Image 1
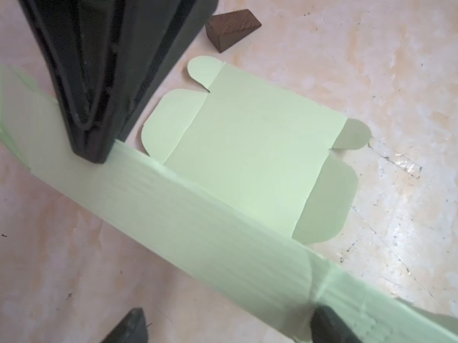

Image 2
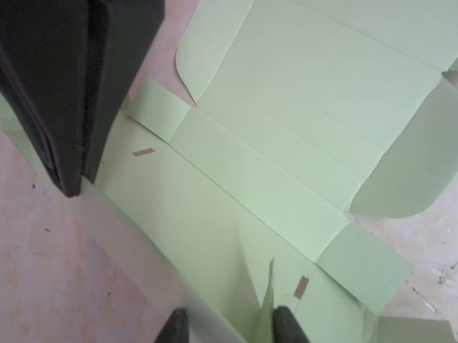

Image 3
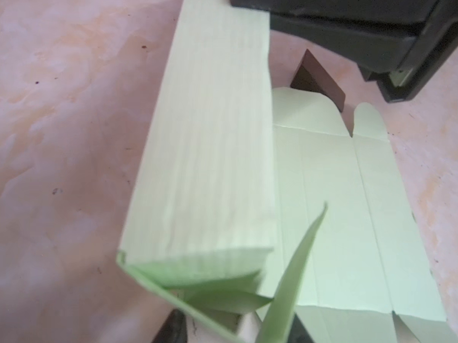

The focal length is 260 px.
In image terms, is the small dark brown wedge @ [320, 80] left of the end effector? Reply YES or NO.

NO

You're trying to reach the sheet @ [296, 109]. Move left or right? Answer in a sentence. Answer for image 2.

For the sheet @ [296, 109], it's right.

